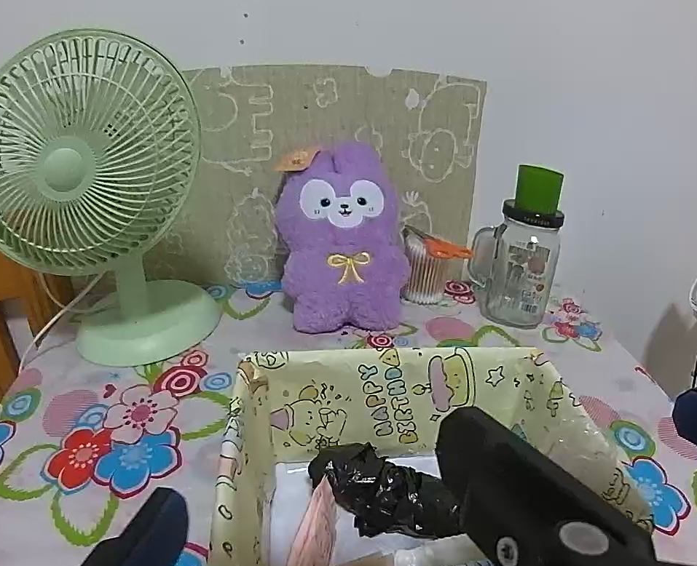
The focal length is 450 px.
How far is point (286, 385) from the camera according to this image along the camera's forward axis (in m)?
0.264

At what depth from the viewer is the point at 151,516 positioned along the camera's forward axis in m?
0.085

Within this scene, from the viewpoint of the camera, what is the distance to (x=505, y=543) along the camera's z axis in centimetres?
5.7

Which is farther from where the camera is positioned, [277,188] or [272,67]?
[277,188]

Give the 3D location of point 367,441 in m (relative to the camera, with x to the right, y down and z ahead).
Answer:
(0.012, 0.105, 0.283)

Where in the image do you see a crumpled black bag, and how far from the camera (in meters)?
[382, 501], 0.240 meters

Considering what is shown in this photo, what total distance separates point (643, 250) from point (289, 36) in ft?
2.092

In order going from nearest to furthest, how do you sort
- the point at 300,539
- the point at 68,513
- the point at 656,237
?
the point at 300,539 → the point at 68,513 → the point at 656,237

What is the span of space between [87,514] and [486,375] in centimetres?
29.4

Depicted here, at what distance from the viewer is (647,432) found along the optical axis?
337 mm

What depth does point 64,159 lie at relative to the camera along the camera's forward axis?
281mm

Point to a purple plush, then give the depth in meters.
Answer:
[342,239], 0.465 meters

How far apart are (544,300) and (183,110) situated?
42.3 centimetres

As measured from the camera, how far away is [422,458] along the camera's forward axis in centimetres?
29.0

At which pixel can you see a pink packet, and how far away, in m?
(313, 534), 0.203 m

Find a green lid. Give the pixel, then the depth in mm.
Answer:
[540,189], 452 mm

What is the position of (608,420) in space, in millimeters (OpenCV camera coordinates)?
(244, 118, 354)

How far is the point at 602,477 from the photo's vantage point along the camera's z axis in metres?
0.186

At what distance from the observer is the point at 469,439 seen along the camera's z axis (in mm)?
82

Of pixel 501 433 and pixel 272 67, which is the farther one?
pixel 272 67

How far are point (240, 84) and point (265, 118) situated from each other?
0.054m

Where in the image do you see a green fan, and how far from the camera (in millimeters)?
[84, 203], 307 millimeters
